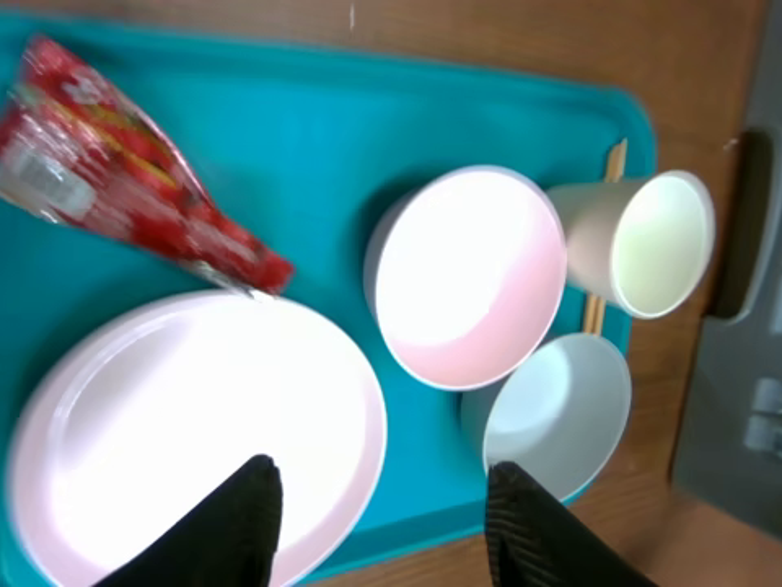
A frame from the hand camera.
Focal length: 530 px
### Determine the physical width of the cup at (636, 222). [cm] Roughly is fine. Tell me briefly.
About 8 centimetres, judging by the image.

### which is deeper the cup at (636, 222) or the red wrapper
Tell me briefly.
The cup is further away.

